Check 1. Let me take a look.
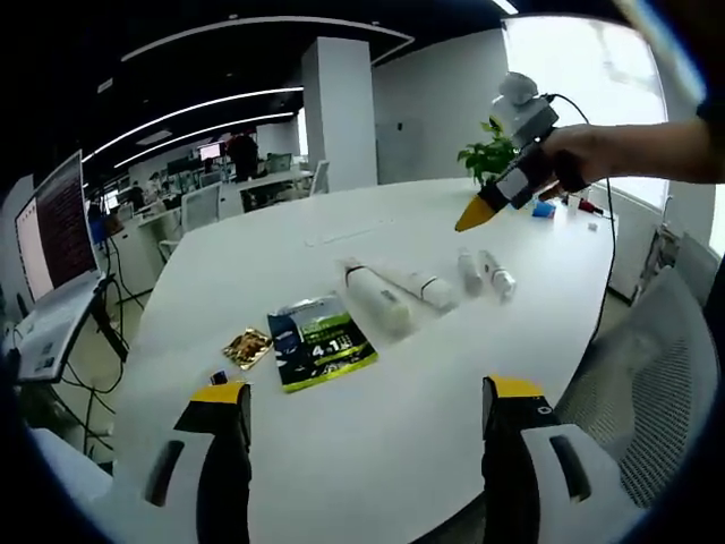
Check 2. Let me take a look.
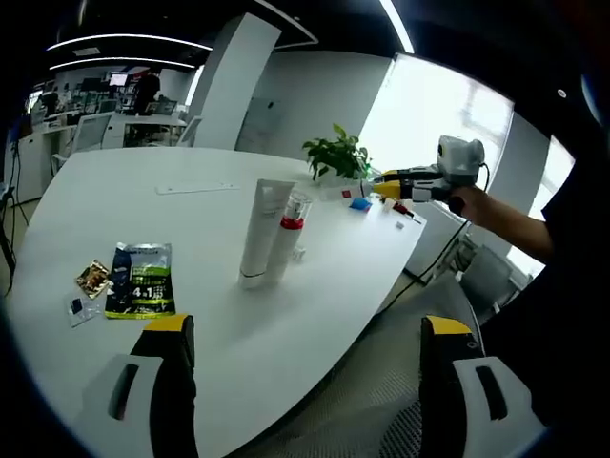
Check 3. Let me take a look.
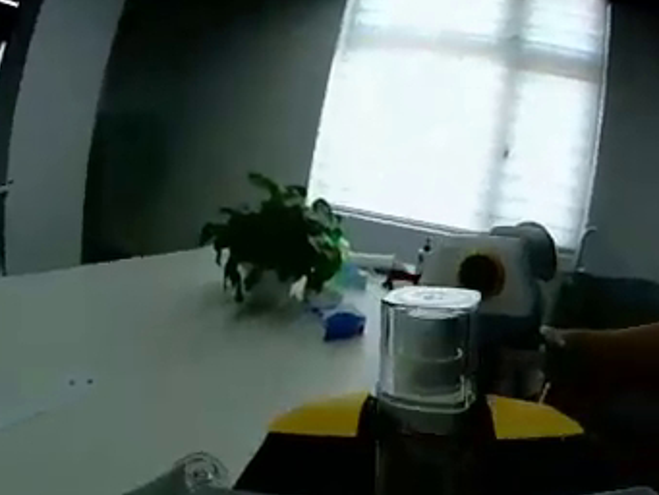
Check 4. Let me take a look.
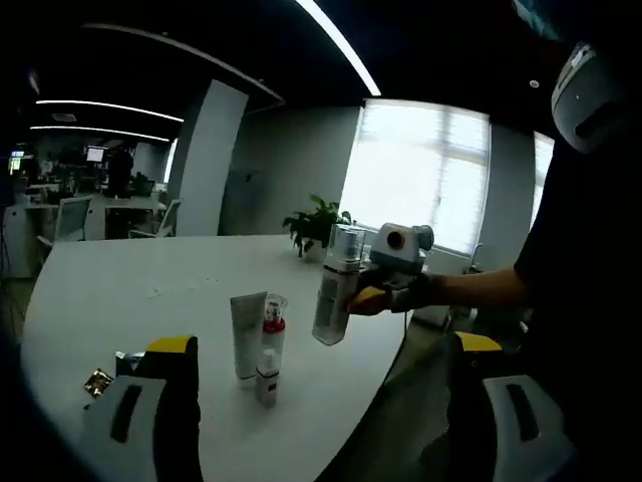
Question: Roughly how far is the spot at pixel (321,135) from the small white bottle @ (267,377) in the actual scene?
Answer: approximately 318.0 cm

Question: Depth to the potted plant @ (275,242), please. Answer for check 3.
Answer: approximately 110.2 cm

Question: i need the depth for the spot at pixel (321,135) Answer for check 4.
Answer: approximately 289.1 cm

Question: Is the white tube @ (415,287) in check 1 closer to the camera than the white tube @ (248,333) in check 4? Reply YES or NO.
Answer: NO

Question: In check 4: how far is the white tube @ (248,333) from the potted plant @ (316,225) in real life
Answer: approximately 88.0 cm

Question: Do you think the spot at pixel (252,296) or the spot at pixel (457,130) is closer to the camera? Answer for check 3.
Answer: the spot at pixel (252,296)

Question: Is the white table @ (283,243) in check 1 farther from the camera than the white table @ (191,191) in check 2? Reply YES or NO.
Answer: YES

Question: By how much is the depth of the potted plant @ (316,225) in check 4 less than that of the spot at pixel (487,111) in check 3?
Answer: 114.5 cm

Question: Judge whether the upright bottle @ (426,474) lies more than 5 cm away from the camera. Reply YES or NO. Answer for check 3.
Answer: YES

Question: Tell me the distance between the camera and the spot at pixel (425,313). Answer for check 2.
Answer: approximately 27.1 cm

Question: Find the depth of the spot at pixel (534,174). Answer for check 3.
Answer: approximately 218.7 cm

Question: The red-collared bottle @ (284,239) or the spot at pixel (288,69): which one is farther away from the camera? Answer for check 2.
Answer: the spot at pixel (288,69)

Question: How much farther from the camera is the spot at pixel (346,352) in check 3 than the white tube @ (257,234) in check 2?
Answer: 65.8 cm

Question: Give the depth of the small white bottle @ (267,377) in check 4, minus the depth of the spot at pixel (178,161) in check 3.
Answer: -293.6 cm

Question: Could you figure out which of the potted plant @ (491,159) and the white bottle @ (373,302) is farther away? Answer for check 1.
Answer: the potted plant

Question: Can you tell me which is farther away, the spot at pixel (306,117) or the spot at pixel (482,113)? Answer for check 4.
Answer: the spot at pixel (306,117)

